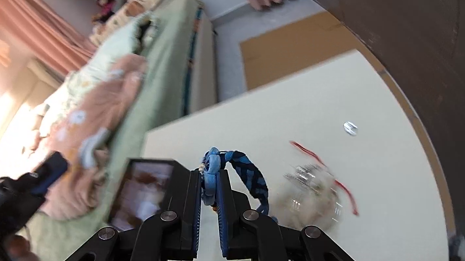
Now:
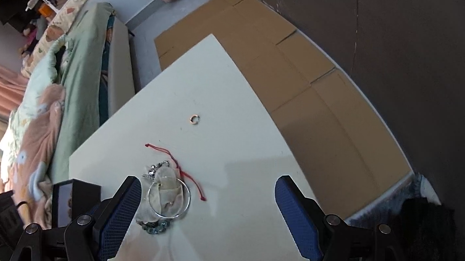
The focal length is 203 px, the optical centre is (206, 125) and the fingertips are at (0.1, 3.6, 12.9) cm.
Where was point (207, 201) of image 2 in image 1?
[360, 216]
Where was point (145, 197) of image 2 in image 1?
[286, 201]
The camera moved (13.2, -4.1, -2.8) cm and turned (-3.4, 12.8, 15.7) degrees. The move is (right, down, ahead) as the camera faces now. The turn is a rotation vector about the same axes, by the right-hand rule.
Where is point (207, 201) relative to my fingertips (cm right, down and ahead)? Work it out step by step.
In image 1: (360, 216)
Lens distortion: too large to triangulate
Depth by eye: about 20.7 cm
Right of the camera: about 0.1 cm
Down from the camera: about 8.1 cm
Offset = (right, down, depth) - fingertips = (0.1, 8.1, 20.7) - (0.1, 3.6, 12.9) = (0.0, 4.5, 7.8) cm
Is that point where the fingertips would close? no
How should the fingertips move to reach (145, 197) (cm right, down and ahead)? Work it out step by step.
In image 1: (286, 201)
Lens distortion: too large to triangulate
Depth by eye: about 25.2 cm
Right of the camera: about -8.3 cm
Down from the camera: about 9.7 cm
Offset = (right, down, depth) - fingertips = (-8.3, 9.7, 25.2) - (0.1, 3.6, 12.9) = (-8.4, 6.1, 12.3) cm
Is that point where the fingertips would close? no
